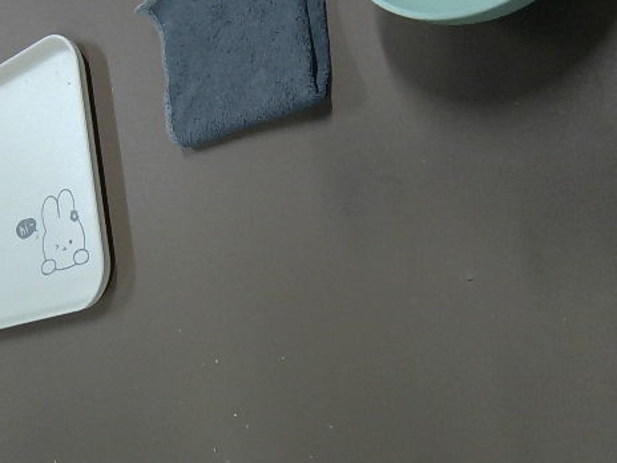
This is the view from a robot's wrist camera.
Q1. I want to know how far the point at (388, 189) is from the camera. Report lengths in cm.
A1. 34.5 centimeters

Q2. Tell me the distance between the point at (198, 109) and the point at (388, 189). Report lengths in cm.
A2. 14.8 centimeters

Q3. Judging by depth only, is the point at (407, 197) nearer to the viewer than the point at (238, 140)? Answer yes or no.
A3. yes

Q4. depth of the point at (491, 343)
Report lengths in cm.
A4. 31.2 centimeters

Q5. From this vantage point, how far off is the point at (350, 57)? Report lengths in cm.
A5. 36.0 centimeters

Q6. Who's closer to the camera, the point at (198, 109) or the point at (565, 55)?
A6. the point at (565, 55)

